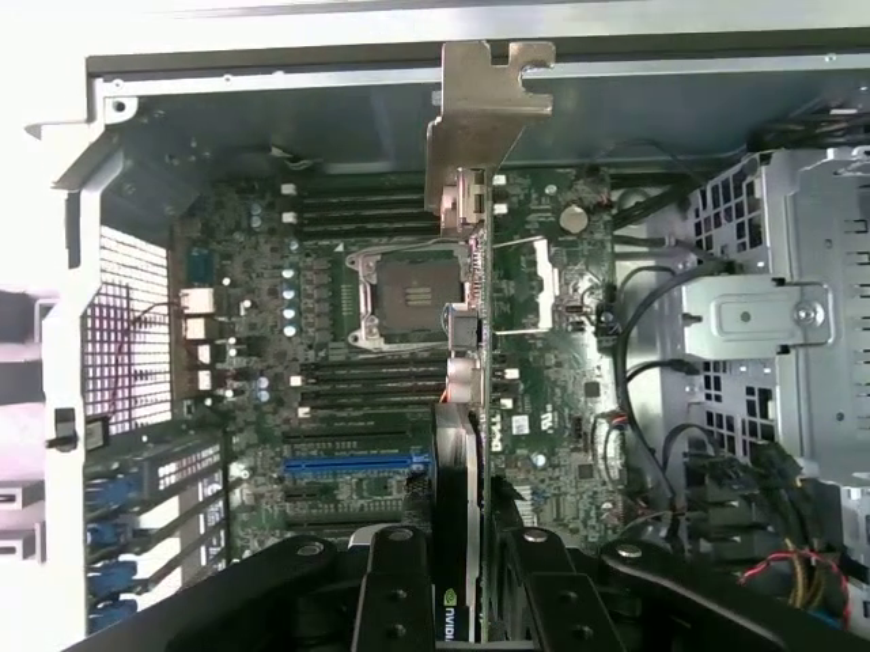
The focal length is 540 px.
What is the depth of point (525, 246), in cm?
38.7
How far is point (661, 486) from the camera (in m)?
0.372
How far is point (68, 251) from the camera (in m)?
0.252
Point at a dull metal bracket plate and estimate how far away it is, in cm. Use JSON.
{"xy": [738, 318], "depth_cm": 30.5}
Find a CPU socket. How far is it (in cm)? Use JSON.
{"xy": [409, 284], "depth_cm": 38.4}
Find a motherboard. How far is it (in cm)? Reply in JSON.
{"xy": [318, 284], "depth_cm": 38.2}
